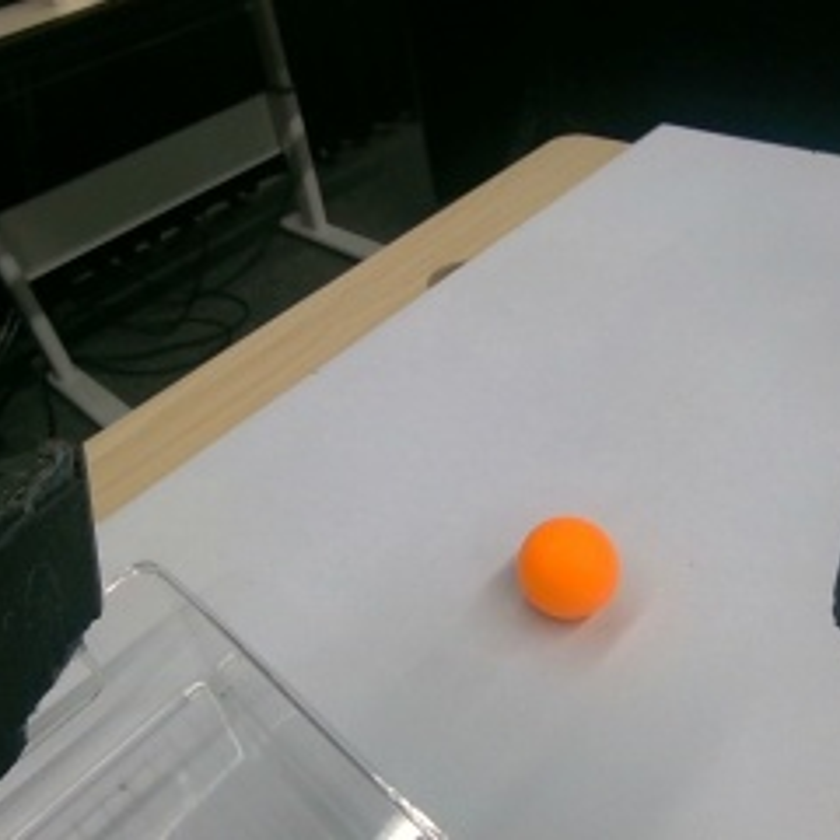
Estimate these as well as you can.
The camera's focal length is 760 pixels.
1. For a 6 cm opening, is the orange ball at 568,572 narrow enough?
yes
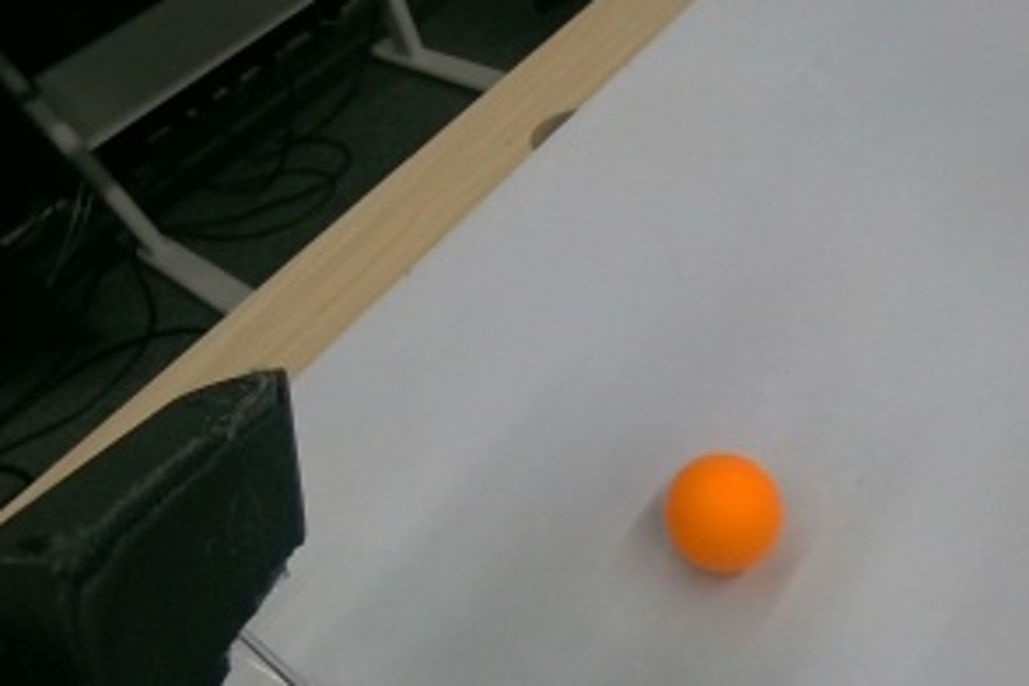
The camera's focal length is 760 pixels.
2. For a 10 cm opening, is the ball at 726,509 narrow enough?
yes
